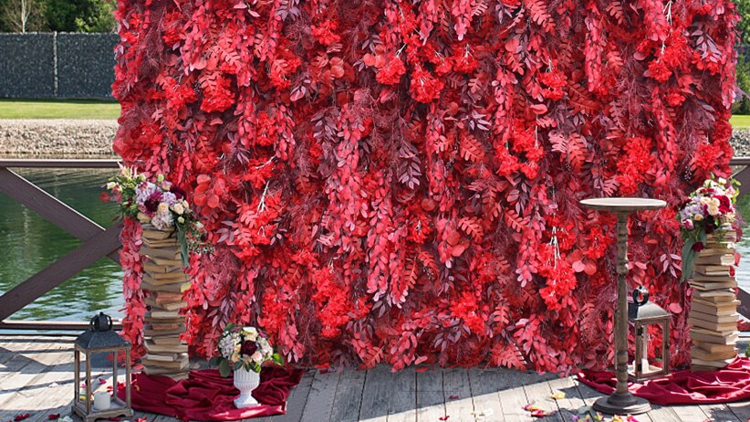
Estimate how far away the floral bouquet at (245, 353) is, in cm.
393.4
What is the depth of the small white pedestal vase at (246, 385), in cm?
391.0
